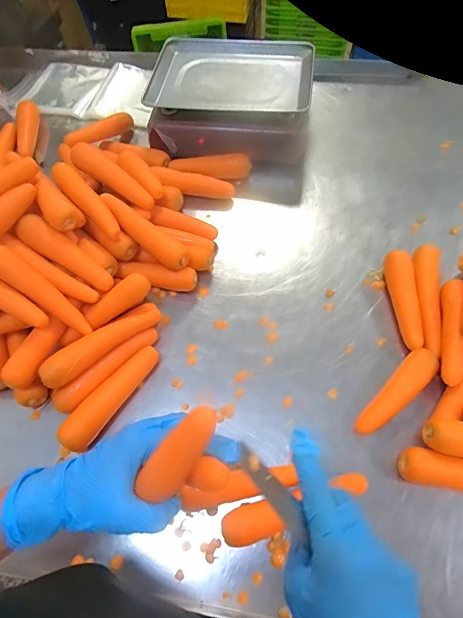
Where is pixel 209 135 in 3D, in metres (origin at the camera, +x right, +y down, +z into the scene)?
(-0.045, -0.351, 0.727)

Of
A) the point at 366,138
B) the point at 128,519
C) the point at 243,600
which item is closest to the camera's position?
the point at 128,519

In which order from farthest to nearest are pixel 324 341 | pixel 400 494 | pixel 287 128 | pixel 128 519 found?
pixel 287 128, pixel 324 341, pixel 400 494, pixel 128 519

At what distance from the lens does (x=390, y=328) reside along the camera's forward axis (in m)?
0.578

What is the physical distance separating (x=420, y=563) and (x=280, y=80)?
836 mm

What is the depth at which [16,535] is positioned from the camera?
282 millimetres

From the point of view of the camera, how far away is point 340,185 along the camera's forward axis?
730mm

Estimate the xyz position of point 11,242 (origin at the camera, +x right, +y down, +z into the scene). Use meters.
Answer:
(-0.328, -0.100, 0.536)

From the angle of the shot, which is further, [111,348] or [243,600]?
[111,348]

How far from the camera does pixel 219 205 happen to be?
728mm

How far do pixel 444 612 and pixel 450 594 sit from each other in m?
0.020

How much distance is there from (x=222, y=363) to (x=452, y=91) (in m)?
0.852

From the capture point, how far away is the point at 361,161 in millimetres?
757

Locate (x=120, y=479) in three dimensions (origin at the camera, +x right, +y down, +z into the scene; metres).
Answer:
(-0.087, 0.133, 0.281)

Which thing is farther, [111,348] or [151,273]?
[151,273]

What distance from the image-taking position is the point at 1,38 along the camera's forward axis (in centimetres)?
100.1

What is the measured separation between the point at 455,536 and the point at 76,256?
636mm

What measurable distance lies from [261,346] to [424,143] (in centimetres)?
59.2

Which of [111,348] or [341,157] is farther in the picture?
[341,157]

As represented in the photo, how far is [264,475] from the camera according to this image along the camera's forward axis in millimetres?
239

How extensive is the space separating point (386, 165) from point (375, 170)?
25 millimetres

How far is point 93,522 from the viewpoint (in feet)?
0.896

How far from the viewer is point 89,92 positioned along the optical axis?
886 mm
